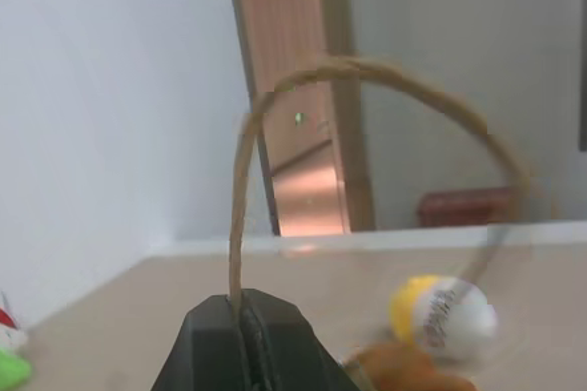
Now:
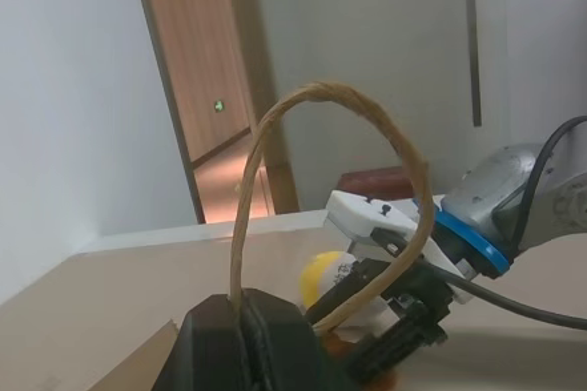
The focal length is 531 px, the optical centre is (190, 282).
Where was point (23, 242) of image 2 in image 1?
[101, 241]
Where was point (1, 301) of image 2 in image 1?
[76, 297]
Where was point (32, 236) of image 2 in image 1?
[110, 235]
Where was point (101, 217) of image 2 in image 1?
[178, 222]
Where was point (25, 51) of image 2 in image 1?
[118, 54]
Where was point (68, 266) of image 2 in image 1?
[142, 268]
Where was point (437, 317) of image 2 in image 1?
moved
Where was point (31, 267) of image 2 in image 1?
[106, 267]
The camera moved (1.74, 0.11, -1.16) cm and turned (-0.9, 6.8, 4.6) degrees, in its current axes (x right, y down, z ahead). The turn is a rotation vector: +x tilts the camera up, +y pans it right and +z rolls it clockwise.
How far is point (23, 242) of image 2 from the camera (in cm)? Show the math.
Same point in image 1: (101, 241)
Lens distortion: small
Without the rotation = (101, 241) rotated by (0.9, -6.8, -4.6) degrees = (31, 241)
Shift in x = 31 - 23 = 8 px, too small to triangulate
Depth ≈ 84.5 cm
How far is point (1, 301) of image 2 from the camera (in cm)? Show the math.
Same point in image 1: (76, 297)
Lens distortion: small
Without the rotation = (76, 297) rotated by (0.9, -6.8, -4.6) degrees = (9, 301)
Shift in x = 9 - 1 = 8 px, too small to triangulate
Depth ≈ 80.4 cm
